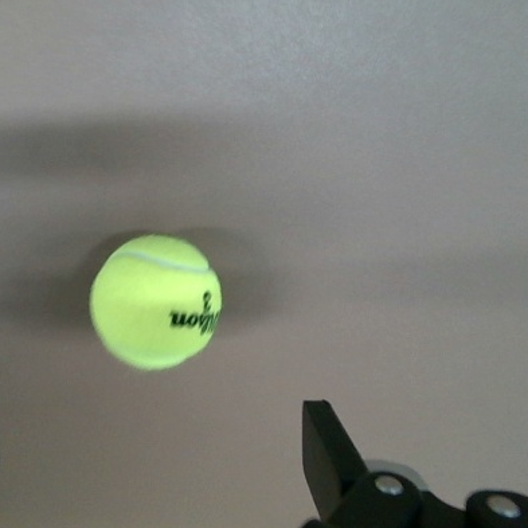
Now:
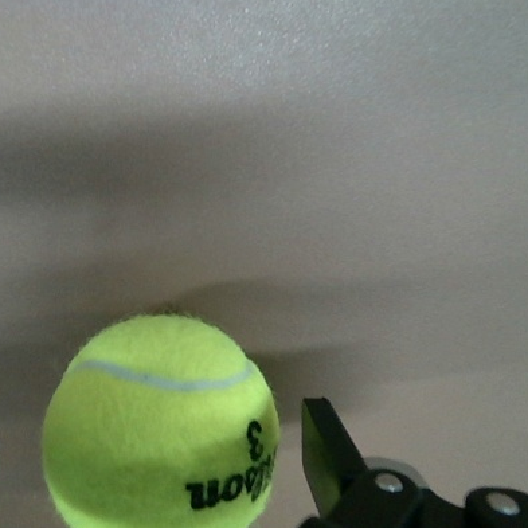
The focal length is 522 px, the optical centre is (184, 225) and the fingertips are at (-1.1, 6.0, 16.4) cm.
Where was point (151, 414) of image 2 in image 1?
[155, 278]
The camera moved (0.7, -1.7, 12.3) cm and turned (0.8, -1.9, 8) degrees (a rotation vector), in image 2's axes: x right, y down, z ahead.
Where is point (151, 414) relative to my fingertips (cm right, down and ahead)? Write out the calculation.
Same point in image 1: (155, 278)
Lens distortion: small
With the camera's turn undone = (155, 278) rotated by (-0.8, 1.9, -8) degrees = (180, 288)
Shift in y = 288 − 414 = -126 px
Pixels from centre = 288 − 225 = 63 px
Depth = (focal length × move down − pixels from centre × move ahead) ÷ shift = (522 × (-1.7) − 63 × 12.3) ÷ (-126) = (-887.4 − 774.9) ÷ (-126) = -1662.3 ÷ (-126) = 13.2 cm
Right of the camera = (x − centre x) × depth ÷ focal length = (151 − 184) × 13.2 ÷ 522 = -0.8 cm
Down from the camera = (y − centre y) × depth ÷ focal length = (414 − 225) × 13.2 ÷ 522 = 4.8 cm
From the fingertips = (right, down, depth) − fingertips = (-0.8, 4.8, 13.2) − (-1.1, 6.0, 16.4) = (0.3, -1.2, -3.2) cm
Between the fingers? maybe
